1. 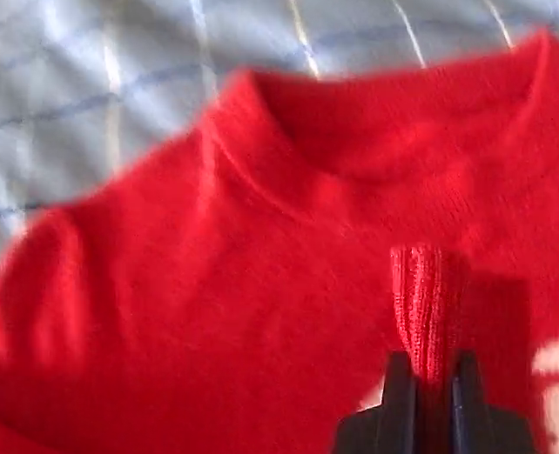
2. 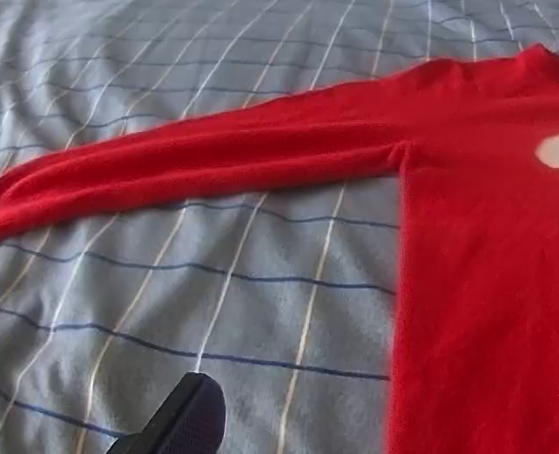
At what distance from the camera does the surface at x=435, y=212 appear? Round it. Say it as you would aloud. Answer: thirty-one centimetres
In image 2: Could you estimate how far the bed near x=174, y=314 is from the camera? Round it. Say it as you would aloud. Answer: twenty-eight centimetres
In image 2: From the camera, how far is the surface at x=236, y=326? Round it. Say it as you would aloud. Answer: twenty-seven centimetres
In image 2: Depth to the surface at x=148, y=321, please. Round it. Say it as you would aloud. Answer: twenty-eight centimetres
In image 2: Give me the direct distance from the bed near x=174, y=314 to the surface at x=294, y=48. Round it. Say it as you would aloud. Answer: thirty-three centimetres
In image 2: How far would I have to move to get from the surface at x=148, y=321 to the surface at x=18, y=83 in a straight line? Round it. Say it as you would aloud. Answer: thirty-eight centimetres
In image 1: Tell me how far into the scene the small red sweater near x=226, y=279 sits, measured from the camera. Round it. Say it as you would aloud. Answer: twenty centimetres
